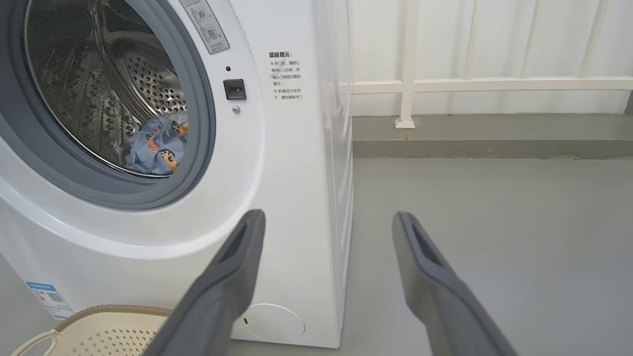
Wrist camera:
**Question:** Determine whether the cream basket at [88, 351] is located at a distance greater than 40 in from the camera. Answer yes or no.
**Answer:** no

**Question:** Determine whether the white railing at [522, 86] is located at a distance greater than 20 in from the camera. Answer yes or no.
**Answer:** yes

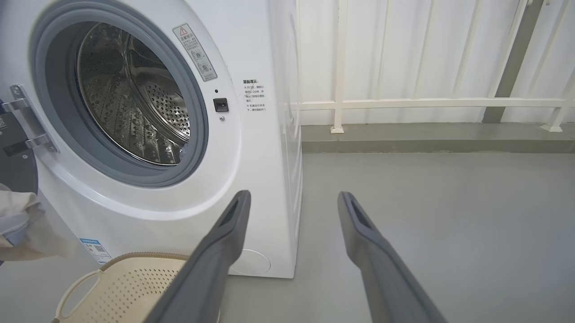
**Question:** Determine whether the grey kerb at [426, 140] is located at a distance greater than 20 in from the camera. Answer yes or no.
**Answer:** yes

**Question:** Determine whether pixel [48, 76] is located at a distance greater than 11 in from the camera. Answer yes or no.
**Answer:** yes

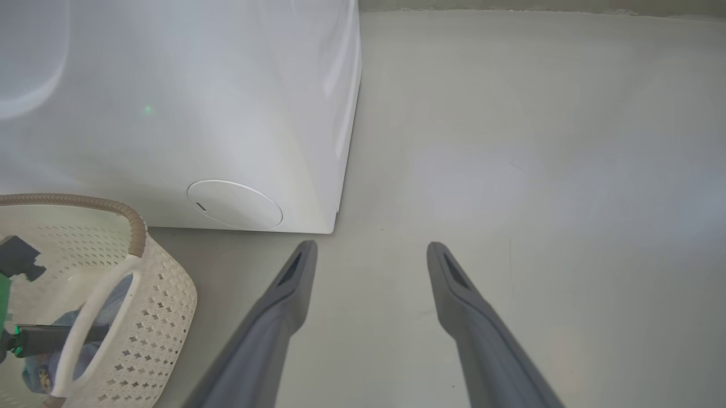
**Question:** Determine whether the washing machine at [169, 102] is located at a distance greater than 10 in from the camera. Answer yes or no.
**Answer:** no

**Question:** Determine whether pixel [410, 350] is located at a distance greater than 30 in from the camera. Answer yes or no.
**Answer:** no

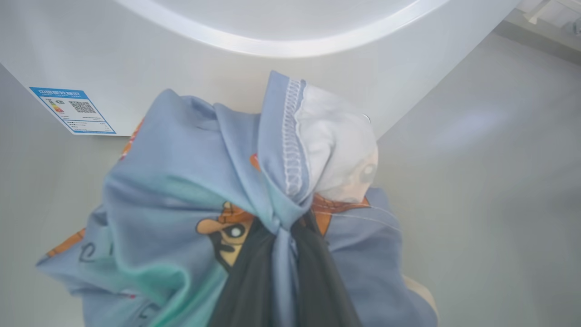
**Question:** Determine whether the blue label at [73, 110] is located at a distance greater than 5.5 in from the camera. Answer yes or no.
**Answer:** yes

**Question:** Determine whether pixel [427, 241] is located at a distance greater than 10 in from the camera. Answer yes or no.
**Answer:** yes

